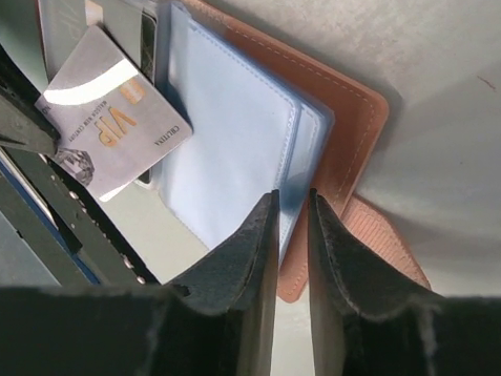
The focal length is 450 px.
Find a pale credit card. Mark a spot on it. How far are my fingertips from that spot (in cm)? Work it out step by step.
Where the fingertips would meet: at (292, 201), depth ≈ 14.9 cm
Pale credit card: at (115, 119), depth ≈ 18.8 cm
Forward = object depth - fingertip depth = 18.8 - 14.9 = 3.9 cm
Right of the fingertips ≈ -7.4 cm
Down from the fingertips ≈ -3.0 cm
Distance = √(forward² + right² + down²) = √(3.9² + (-7.4)² + (-3.0)²) = 8.9 cm
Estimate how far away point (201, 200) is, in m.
0.187
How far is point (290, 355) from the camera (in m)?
0.234
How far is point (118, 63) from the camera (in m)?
0.171
